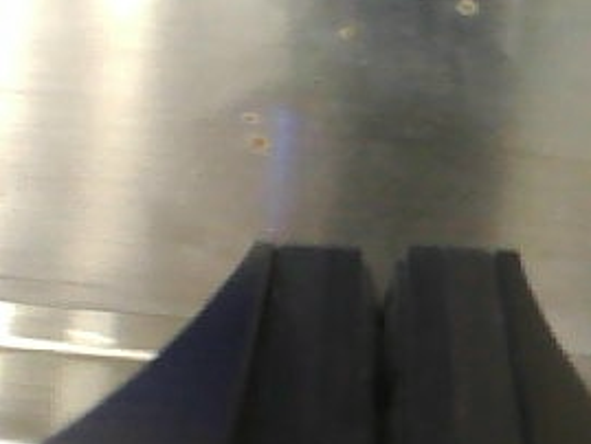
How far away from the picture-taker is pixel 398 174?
0.601 feet

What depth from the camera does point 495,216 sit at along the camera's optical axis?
0.613ft

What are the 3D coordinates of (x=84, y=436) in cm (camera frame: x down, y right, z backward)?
(1.4, -1.4, -7.7)

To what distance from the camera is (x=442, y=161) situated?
0.18m

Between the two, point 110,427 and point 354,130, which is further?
point 354,130

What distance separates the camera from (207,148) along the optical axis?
18.6 cm

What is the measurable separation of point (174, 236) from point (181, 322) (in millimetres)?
18

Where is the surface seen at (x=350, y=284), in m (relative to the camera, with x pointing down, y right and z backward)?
(0.006, 0.005, -0.100)

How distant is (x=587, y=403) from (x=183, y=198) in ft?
0.38

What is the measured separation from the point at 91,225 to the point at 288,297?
10.4cm

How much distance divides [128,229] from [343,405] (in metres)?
0.12

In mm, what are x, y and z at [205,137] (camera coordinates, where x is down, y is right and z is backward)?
(-14, -15, -186)

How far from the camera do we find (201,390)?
8.4 centimetres

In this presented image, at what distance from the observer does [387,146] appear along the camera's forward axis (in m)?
0.18

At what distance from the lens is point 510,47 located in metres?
0.18

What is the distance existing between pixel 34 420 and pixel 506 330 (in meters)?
0.14

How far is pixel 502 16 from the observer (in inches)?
6.83

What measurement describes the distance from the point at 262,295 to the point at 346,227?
0.09 meters

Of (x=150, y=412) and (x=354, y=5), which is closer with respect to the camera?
(x=150, y=412)

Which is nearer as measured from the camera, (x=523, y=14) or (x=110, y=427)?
(x=110, y=427)

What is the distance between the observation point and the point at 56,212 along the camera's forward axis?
0.637ft
